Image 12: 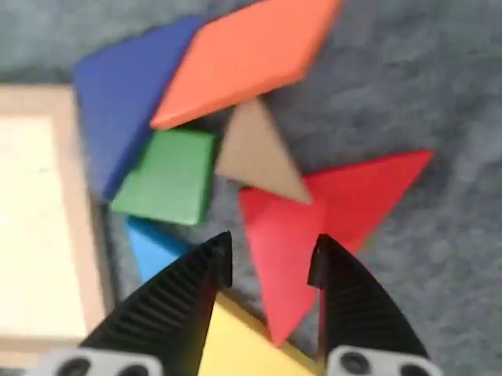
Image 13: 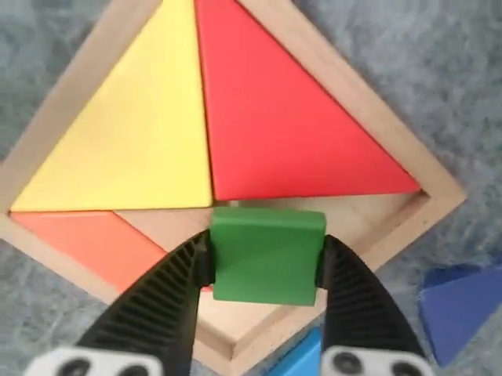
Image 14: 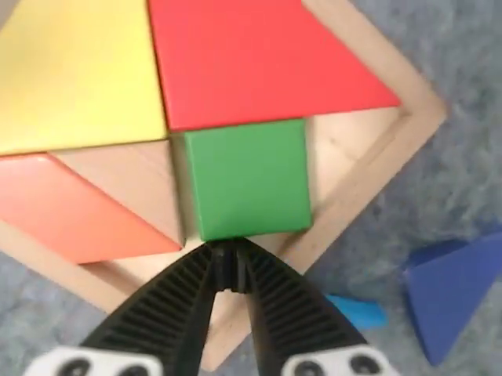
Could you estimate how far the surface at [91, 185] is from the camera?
0.106 metres

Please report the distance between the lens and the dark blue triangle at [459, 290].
0.126 metres

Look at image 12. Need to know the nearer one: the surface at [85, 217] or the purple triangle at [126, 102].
the purple triangle at [126, 102]

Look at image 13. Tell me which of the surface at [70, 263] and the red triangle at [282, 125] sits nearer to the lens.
the red triangle at [282, 125]

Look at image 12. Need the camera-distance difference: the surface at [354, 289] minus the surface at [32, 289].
-0.056 metres

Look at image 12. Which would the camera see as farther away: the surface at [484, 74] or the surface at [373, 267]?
the surface at [373, 267]

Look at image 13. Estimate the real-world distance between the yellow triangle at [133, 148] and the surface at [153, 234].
0.032 metres

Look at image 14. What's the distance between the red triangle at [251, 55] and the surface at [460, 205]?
0.090 metres

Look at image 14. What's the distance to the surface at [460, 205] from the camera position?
0.127 metres

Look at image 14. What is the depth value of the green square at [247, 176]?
0.109 metres

